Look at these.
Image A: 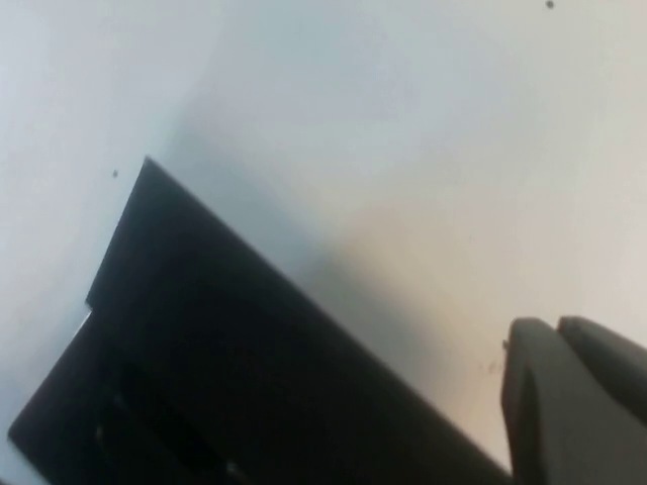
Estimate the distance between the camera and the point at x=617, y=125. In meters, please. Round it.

0.23 metres.

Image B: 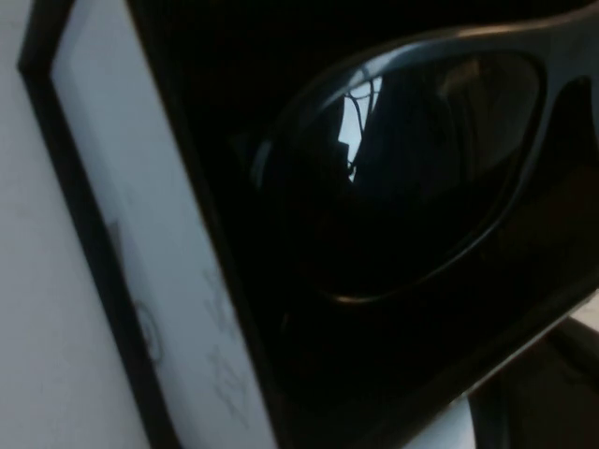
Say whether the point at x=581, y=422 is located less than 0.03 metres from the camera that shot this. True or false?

False.

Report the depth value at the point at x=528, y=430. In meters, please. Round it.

0.06 metres.

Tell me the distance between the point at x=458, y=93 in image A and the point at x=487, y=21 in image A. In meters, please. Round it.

0.03 metres.

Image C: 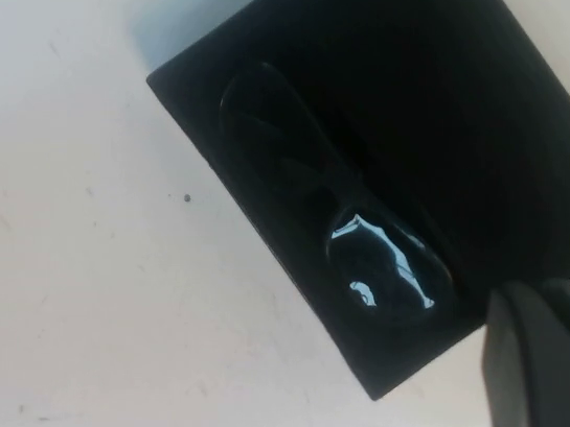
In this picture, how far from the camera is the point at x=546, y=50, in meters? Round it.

0.30 metres.

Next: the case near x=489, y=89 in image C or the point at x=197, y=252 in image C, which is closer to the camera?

The case near x=489, y=89 in image C.

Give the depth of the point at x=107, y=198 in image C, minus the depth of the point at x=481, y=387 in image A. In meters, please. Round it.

0.07 metres.

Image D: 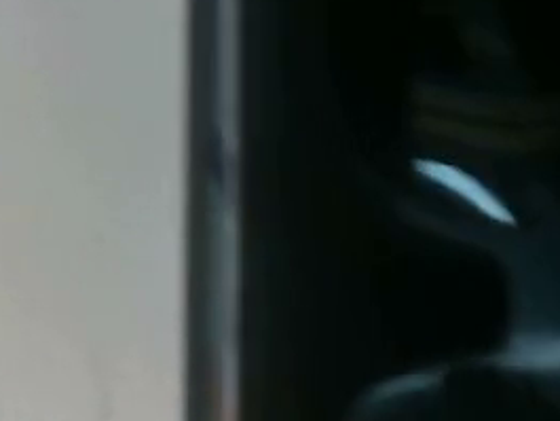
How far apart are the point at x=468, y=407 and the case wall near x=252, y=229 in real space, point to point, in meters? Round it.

0.07 metres.

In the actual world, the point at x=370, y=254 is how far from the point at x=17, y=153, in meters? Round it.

0.05 metres.

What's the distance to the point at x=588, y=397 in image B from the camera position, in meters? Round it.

0.08 metres.

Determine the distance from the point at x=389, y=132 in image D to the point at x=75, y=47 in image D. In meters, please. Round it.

0.04 metres.

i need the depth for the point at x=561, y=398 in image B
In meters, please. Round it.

0.08 metres.

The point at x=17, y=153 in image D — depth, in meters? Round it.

0.18 metres.

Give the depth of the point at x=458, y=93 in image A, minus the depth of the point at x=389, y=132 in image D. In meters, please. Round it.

0.08 metres.

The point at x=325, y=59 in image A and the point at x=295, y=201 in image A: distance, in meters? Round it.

0.06 metres.

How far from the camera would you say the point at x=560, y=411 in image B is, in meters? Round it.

0.07 metres.

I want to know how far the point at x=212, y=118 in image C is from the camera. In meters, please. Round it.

0.27 metres.

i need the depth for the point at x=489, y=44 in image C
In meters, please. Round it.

0.26 metres.

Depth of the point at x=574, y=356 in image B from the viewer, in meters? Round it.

0.09 metres.

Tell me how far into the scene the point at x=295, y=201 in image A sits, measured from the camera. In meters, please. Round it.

0.27 metres.

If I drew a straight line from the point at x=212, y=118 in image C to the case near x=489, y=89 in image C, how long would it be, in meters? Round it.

0.12 metres.

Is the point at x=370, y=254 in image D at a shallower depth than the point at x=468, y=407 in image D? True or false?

False.

